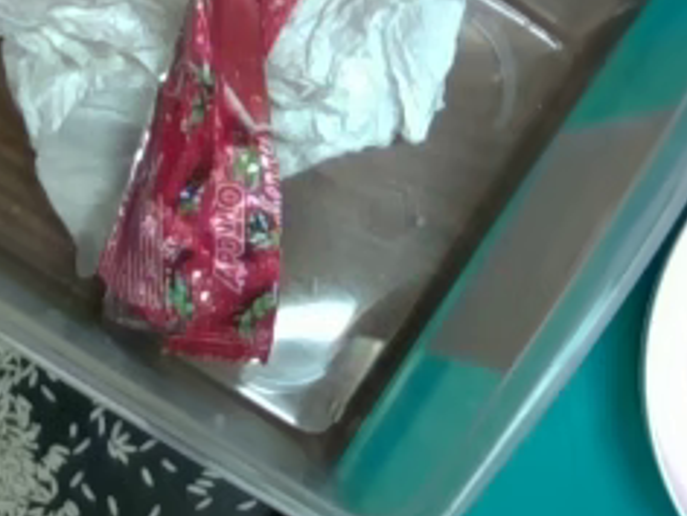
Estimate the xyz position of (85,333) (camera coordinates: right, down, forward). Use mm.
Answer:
(-72, 21, 256)

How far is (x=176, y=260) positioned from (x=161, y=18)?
2.65 inches

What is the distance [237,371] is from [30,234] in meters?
0.083

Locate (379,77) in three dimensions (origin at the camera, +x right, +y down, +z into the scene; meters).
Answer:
(0.009, -0.052, 0.288)

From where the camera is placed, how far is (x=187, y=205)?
0.864ft

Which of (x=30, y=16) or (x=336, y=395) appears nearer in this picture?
(x=30, y=16)

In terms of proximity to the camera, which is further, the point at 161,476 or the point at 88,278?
the point at 161,476

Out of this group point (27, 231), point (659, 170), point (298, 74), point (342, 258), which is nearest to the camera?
point (659, 170)

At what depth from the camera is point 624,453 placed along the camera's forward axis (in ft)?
1.129

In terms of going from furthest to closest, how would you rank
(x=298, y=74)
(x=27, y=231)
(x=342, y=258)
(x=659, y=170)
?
1. (x=342, y=258)
2. (x=27, y=231)
3. (x=298, y=74)
4. (x=659, y=170)

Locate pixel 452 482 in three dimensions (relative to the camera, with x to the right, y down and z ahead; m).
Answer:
(0.025, 0.054, 0.232)

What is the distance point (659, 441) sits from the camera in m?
0.329

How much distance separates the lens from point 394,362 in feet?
1.066

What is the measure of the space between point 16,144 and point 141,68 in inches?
2.59

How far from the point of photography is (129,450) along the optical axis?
1.009ft

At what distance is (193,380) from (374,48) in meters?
0.113

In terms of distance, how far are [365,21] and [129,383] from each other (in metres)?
0.126

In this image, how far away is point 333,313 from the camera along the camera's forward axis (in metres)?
0.324

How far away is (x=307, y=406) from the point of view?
0.321 metres

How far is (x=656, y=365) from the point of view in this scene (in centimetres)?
33.2

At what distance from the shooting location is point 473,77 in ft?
1.105

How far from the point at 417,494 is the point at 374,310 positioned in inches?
3.93

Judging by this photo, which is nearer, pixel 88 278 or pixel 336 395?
pixel 88 278
